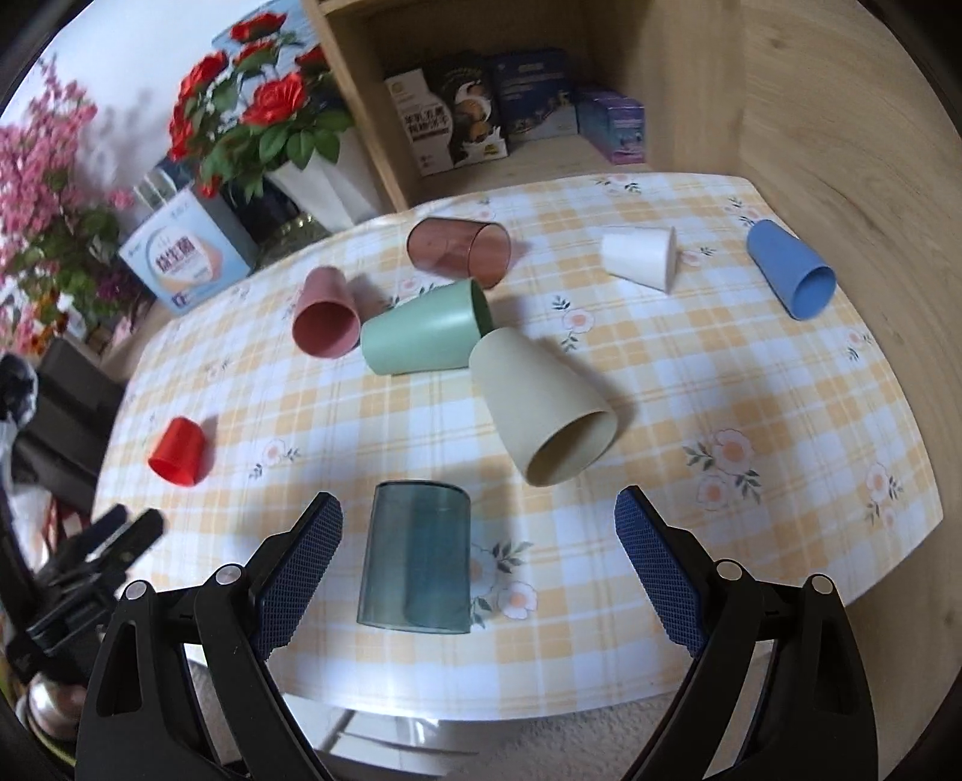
Q: How far would I have to move to get from the beige cup at (x=556, y=424) to the white cup at (x=643, y=256) in a straight line?
A. 12.3 cm
B. 20.1 cm
C. 32.8 cm
D. 53.5 cm
A: B.
Q: How far would I have to move to get from the green cup at (x=432, y=331) to the blue cup at (x=776, y=245) in a straight line?
A. 36.2 cm
B. 55.2 cm
C. 23.7 cm
D. 84.3 cm
A: A.
Q: I'm curious how long the beige cup at (x=556, y=424) is.
A. 26.0 cm
B. 12.1 cm
A: B.
